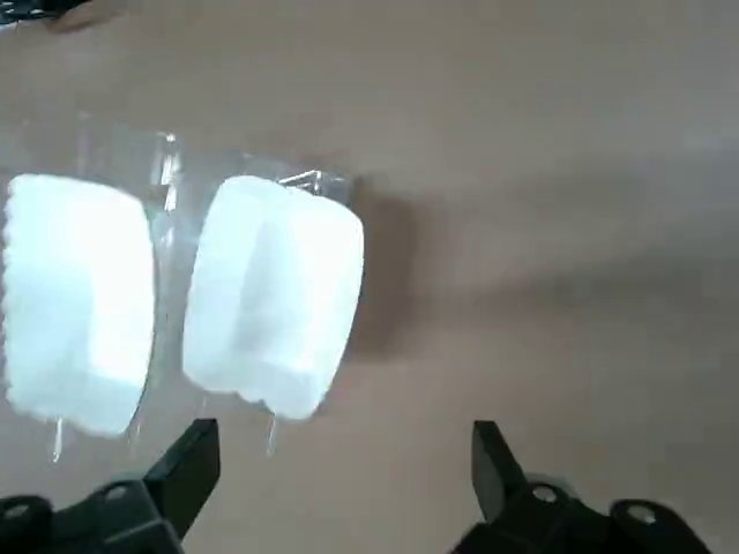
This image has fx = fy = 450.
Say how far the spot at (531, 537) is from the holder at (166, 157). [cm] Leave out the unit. 44.4
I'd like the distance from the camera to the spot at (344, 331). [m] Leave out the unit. 0.284
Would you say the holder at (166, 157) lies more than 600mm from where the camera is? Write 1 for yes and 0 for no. 0
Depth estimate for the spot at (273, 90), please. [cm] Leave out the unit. 39.7
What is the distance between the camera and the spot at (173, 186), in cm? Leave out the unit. 42.8
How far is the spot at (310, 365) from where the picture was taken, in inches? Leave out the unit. 11.1
